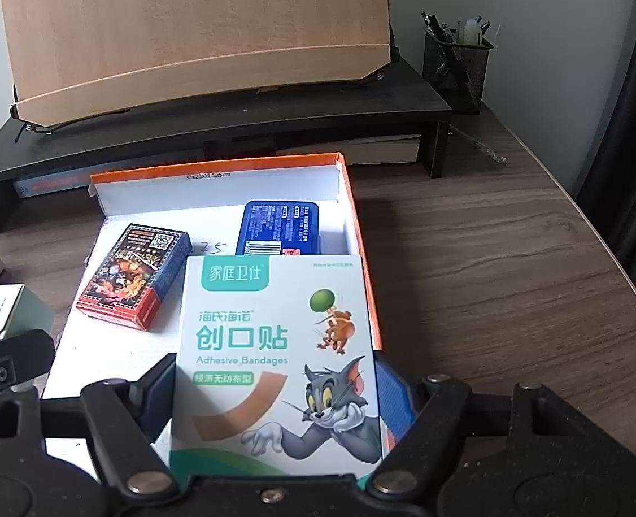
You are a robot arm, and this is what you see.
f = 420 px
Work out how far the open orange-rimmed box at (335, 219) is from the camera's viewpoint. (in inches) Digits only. 14.1
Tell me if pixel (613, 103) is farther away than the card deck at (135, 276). Yes.
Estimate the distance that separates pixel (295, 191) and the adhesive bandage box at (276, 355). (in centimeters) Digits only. 25.5
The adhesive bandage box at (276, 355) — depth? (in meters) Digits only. 0.127
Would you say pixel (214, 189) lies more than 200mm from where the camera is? Yes.
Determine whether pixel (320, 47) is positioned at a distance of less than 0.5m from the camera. Yes.
